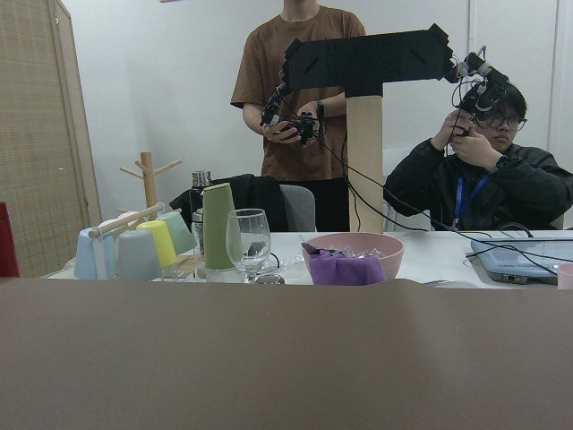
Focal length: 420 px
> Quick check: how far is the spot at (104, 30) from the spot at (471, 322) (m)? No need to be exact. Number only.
2.7
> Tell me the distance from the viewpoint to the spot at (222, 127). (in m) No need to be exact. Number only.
2.6
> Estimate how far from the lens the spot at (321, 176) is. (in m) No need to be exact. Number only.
1.6
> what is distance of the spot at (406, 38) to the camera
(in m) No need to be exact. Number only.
1.1
